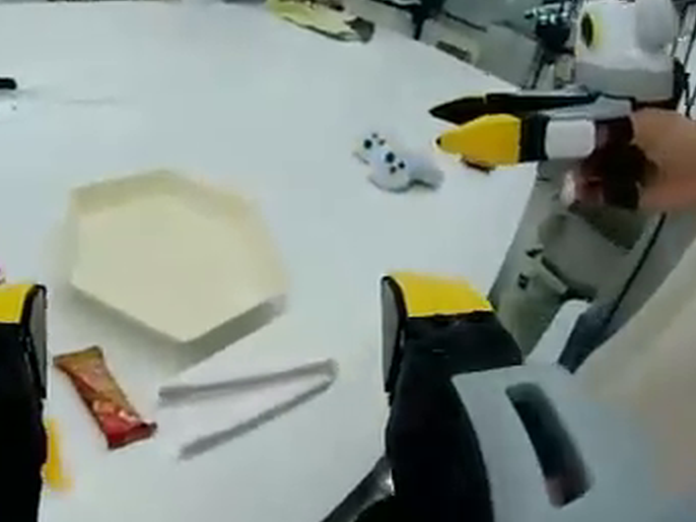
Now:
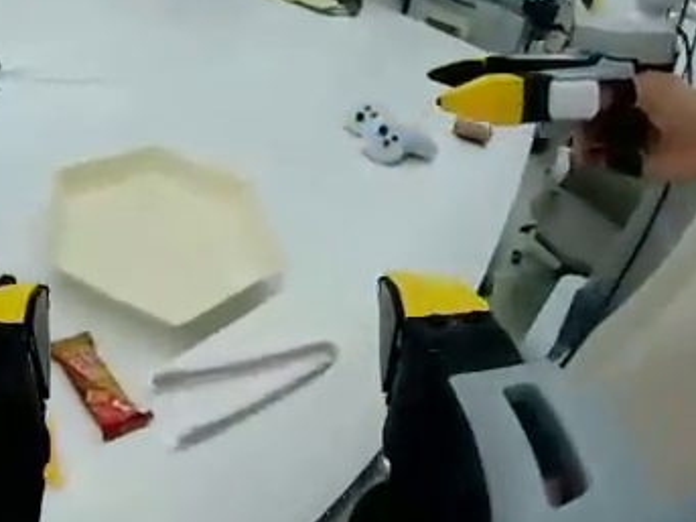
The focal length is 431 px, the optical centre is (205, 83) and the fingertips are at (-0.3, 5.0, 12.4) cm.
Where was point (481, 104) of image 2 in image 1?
[481, 143]
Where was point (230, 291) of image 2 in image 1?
[236, 310]
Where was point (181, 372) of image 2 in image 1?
[186, 386]
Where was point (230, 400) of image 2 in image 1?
[233, 414]
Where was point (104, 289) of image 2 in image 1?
[115, 305]
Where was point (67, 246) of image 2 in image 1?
[80, 264]
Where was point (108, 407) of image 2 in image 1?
[114, 417]
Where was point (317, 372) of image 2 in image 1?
[318, 390]
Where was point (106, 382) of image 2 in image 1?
[113, 394]
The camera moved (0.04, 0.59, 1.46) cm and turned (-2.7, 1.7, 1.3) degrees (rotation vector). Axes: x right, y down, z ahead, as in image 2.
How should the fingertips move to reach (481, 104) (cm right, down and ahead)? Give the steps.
In image 1: (481, 143)
Lens distortion: too large to triangulate
Estimated depth ≈ 20.0 cm
Right of the camera ≈ 15.0 cm
Down from the camera ≈ 1.2 cm
Offset = (right, down, depth) - fingertips = (15.0, 1.2, 20.0) - (-0.3, 5.0, 12.4) = (15.3, -3.8, 7.6) cm
Between the fingers? no
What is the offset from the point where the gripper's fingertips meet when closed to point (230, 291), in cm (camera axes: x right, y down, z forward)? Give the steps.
In image 1: (236, 310)
Lens distortion: too large to triangulate
Estimated depth ≈ 32.7 cm
Right of the camera ≈ 2.0 cm
Down from the camera ≈ 17.2 cm
Offset = (right, down, depth) - fingertips = (2.0, 17.2, 32.7) - (-0.3, 5.0, 12.4) = (2.3, 12.2, 20.3) cm
Between the fingers? no
